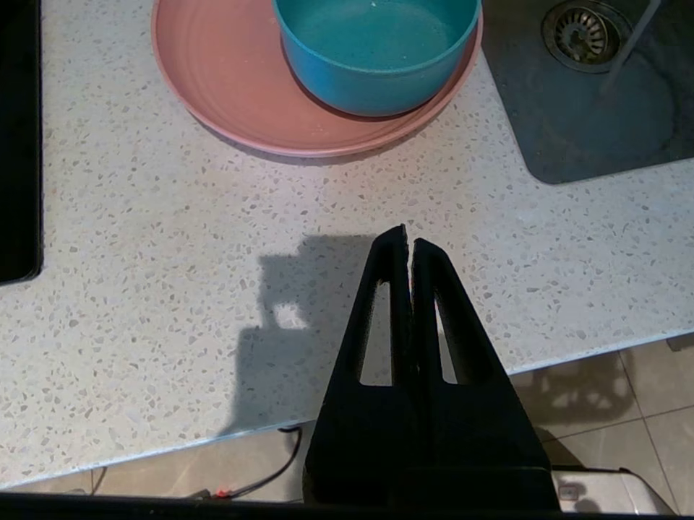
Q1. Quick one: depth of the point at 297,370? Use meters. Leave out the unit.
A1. 0.251

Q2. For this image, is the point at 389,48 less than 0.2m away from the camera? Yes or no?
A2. no

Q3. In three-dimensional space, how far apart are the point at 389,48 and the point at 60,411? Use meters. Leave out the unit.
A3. 0.283

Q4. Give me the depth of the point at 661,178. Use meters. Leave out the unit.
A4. 0.275

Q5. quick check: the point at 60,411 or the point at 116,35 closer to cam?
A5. point at 60,411

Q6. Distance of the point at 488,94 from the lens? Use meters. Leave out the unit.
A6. 0.297

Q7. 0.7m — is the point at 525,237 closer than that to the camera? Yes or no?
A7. yes

